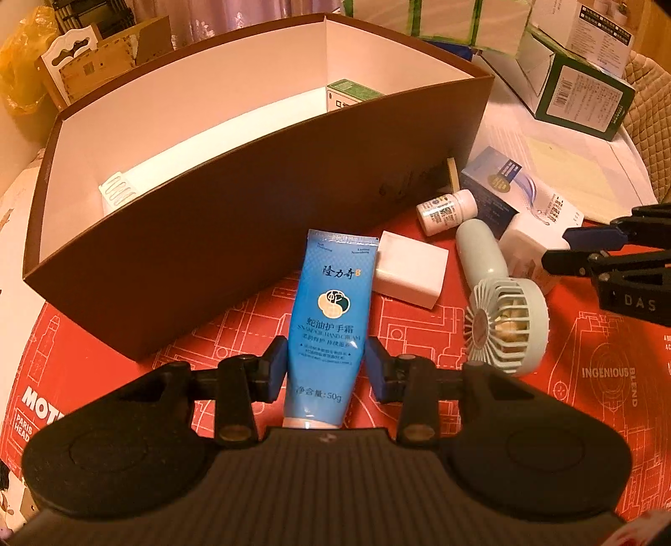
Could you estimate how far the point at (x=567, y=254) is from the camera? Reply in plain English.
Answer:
6.2 inches.
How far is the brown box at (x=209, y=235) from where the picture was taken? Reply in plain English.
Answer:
Approximately 6.1 inches.
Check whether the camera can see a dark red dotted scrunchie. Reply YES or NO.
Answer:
NO.
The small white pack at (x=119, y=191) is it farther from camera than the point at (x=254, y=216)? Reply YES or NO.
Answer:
YES.
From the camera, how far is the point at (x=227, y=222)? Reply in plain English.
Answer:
About 6.2 inches from the camera.
